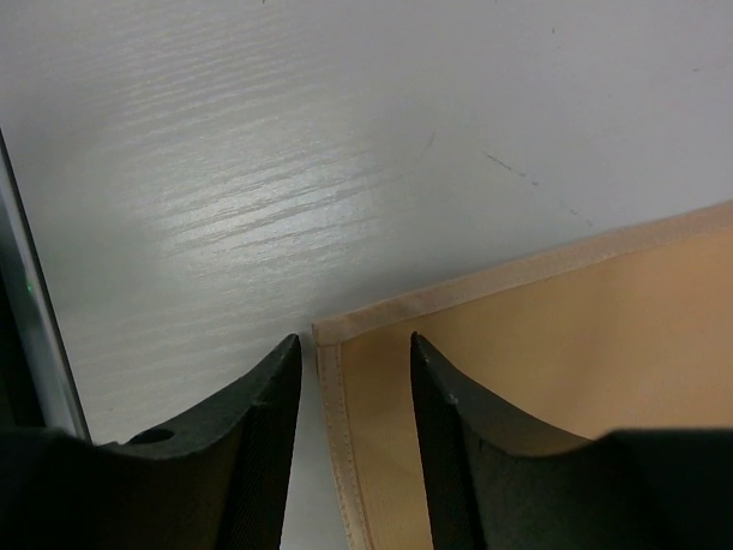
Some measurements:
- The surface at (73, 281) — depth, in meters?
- 0.148 meters.
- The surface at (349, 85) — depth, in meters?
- 0.152 meters.
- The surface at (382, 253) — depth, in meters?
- 0.154 meters.
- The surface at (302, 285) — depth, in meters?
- 0.153 meters.
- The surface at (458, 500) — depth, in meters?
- 0.073 meters.
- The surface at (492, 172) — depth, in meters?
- 0.155 meters.
